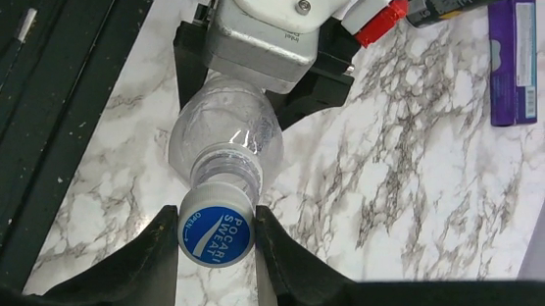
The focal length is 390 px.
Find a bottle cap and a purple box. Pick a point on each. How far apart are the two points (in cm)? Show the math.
Bottle cap: at (217, 210), depth ≈ 13.6 cm
Purple box: at (511, 15), depth ≈ 55.6 cm
Offset in the image plane ≈ 47.3 cm
Depth offset = 55.6 − 13.6 = 42.0 cm
Distance = √(offset in the image plane² + depth offset²) = √(47.3² + 42.0²) = 63.3 cm
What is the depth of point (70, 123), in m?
0.420
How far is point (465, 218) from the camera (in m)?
0.597
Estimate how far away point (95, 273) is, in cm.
8.6
